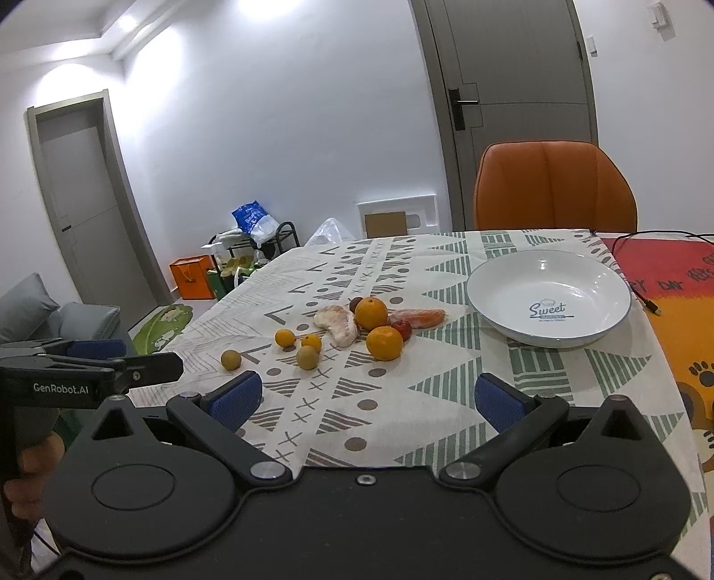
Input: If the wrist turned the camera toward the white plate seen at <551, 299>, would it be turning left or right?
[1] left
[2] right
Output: 2
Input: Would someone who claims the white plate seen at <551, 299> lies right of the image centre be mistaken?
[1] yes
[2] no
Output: 2
